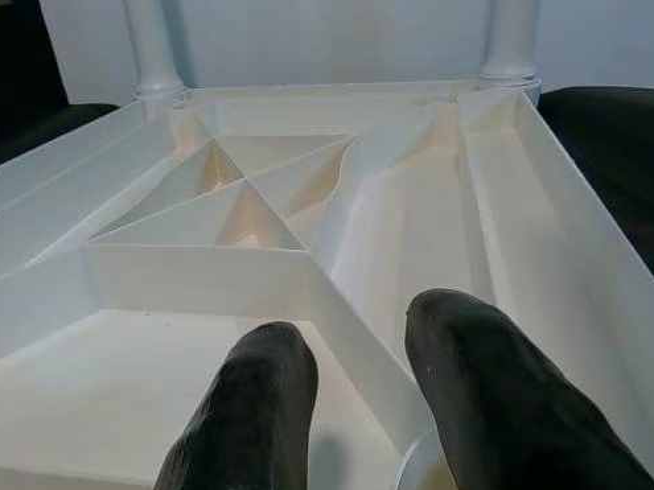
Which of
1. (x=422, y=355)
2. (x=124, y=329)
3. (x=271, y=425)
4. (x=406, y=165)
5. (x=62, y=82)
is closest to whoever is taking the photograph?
(x=271, y=425)

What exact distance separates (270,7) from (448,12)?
0.17 meters

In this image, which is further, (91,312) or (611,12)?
(611,12)

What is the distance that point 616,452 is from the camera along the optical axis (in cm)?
6.2

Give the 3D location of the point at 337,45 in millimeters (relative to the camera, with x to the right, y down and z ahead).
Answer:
(9, -185, 508)

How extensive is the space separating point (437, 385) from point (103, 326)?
174mm

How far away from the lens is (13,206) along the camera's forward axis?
0.25 metres

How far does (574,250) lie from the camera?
221 mm

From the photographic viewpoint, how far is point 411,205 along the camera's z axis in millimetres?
310

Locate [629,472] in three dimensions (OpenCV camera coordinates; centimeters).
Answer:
(3.4, 2.6, 6.1)

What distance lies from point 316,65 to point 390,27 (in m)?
0.08

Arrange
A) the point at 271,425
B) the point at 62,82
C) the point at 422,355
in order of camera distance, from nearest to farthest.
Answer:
1. the point at 271,425
2. the point at 422,355
3. the point at 62,82

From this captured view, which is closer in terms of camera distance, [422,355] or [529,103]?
[422,355]

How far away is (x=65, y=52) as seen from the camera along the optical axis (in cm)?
61.8

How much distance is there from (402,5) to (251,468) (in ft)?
1.60

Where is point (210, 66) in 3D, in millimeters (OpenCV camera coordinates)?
(-116, -177, 539)

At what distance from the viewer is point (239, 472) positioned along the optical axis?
59 mm

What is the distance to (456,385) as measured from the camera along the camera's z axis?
2.94 inches

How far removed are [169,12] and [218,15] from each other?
0.170 feet

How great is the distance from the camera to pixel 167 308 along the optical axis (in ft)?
0.72

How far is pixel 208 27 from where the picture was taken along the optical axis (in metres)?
0.53

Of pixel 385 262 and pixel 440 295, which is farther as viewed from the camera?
pixel 385 262

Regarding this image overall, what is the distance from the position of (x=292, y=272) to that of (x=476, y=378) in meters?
0.14
